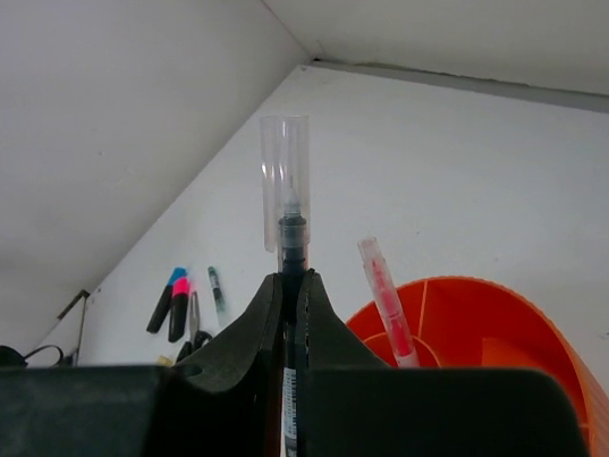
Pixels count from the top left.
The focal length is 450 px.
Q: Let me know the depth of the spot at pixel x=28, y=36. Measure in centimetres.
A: Roughly 81.9 cm from the viewpoint.
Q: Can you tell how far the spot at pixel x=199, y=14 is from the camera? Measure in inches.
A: It's roughly 35.4 in from the lens.
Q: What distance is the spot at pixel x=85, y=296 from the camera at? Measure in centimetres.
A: About 100.1 cm.
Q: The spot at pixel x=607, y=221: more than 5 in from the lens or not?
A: Yes
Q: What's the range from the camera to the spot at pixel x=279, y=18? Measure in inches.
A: Around 36.5 in.
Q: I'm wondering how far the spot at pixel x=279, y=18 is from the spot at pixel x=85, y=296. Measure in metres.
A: Roughly 0.735 m in a straight line.
